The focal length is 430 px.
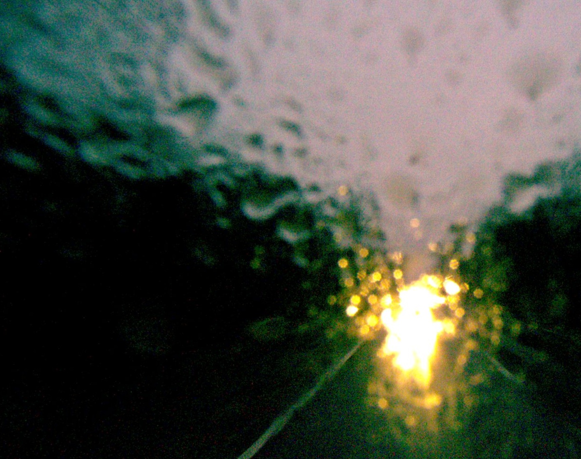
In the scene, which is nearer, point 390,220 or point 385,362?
point 385,362

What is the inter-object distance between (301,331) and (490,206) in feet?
158

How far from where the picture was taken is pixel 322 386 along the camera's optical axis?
7.57 metres

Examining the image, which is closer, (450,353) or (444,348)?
(450,353)

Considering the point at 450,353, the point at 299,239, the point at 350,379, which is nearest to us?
the point at 350,379

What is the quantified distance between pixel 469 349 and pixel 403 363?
2.48m

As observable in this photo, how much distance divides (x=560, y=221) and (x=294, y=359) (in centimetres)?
3259

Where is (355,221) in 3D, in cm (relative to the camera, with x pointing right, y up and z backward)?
(855, 120, -5862)

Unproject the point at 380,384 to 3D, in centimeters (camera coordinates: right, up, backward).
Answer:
(149, -270, -717)

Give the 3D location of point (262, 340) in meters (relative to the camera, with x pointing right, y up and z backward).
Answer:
(-1.19, -4.47, -17.94)

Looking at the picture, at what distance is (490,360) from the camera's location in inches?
343

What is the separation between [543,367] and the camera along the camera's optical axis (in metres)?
7.67

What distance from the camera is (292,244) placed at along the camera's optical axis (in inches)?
1346

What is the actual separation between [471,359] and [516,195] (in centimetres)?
5660

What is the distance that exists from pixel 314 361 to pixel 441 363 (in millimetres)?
3611

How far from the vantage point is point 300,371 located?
10.0 m

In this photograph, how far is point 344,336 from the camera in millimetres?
17436

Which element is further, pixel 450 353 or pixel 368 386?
pixel 450 353

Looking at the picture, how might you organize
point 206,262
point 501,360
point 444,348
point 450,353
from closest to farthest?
1. point 501,360
2. point 450,353
3. point 444,348
4. point 206,262

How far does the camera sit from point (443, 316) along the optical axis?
24593mm

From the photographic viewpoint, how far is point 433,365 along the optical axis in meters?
8.69

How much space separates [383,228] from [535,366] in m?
49.7

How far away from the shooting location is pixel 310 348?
1445cm
